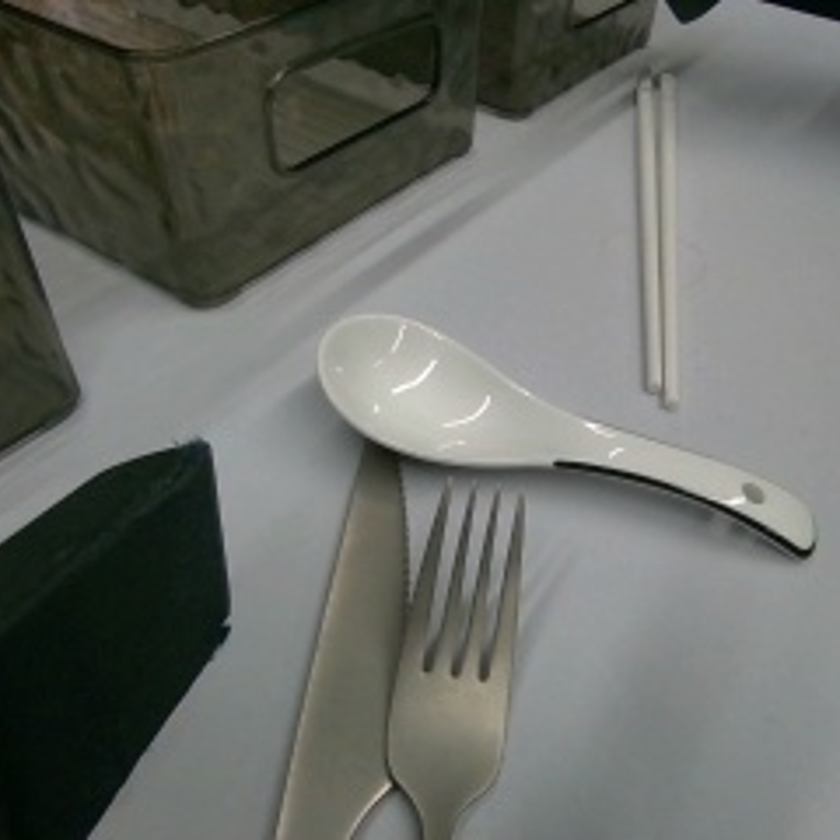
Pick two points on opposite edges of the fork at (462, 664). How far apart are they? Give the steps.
True size ≈ 2.3 cm
Edge pixels: (400, 658), (508, 670)
Size in pixels = √((508 - 400)² + (670 - 658)²) = 109 px
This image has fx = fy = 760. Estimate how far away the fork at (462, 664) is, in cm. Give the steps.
Depth = focal length × true size / size in pixels = 760 × 2.3 / 109 = 16.0 cm
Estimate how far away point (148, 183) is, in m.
0.208
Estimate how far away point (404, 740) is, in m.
0.149
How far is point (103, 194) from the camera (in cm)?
22.3
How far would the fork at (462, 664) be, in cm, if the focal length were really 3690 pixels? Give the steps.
Depth = focal length × true size / size in pixels = 3690 × 2.3 / 109 = 77.9 cm
